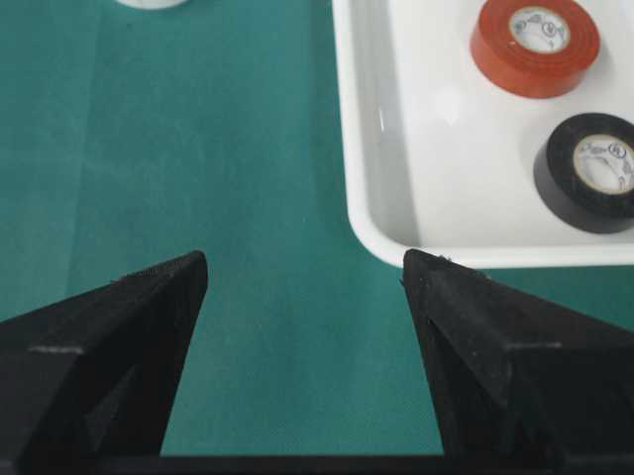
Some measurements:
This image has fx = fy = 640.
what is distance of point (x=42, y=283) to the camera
About 32.0 cm
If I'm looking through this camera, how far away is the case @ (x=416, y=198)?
About 35.0 cm
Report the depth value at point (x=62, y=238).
About 33.1 cm
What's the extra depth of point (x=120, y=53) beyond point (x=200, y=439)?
About 9.4 cm
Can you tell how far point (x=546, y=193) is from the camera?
About 34.6 cm
